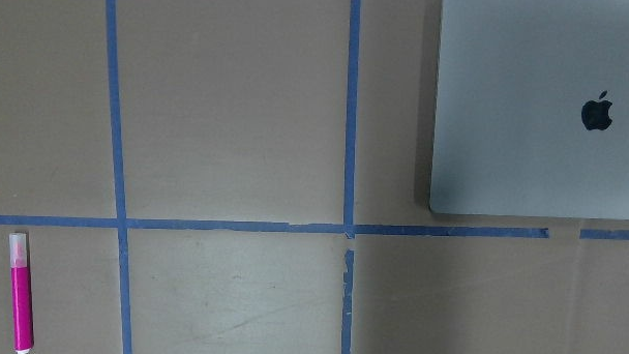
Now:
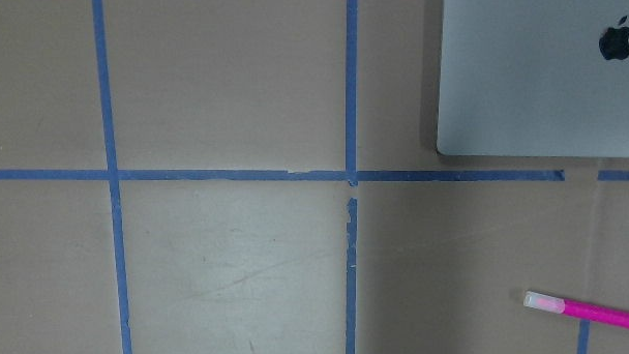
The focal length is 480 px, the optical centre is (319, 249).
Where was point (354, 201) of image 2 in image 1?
[351, 252]
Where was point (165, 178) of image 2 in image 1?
[171, 227]
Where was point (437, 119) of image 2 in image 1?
[430, 179]
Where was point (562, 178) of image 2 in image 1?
[546, 236]
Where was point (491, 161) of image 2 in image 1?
[481, 219]
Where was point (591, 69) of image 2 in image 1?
[573, 138]
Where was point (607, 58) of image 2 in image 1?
[589, 128]
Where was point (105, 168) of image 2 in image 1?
[114, 216]
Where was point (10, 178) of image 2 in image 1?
[22, 223]
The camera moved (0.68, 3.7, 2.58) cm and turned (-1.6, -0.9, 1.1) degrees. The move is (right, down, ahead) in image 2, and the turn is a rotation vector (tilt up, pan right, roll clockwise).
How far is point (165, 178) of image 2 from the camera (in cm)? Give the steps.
In image 1: (171, 227)
Lens distortion: small
Without the rotation = (171, 227) rotated by (1.6, 0.9, -1.1) degrees = (178, 216)
Shift in y = 216 - 178 = 38 px
Pixels from centre = 216 - 249 = -33 px
Depth = (focal length * move down - pixels from centre * move ahead) / shift = (480 * 3.7 - (-33) * 2.58) / 38 = (1776 - (-85.14)) / 38 = 1861.14 / 38 = 49.0 cm
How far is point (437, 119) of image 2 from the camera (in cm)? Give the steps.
In image 1: (430, 179)
Lens distortion: small
Without the rotation = (430, 179) rotated by (1.6, 0.9, -1.1) degrees = (437, 163)
Shift in y = 163 - 119 = 44 px
Pixels from centre = 163 - 249 = -86 px
Depth = (focal length * move down - pixels from centre * move ahead) / shift = (480 * 3.7 - (-86) * 2.58) / 44 = (1776 - (-221.88)) / 44 = 1997.88 / 44 = 45.4 cm
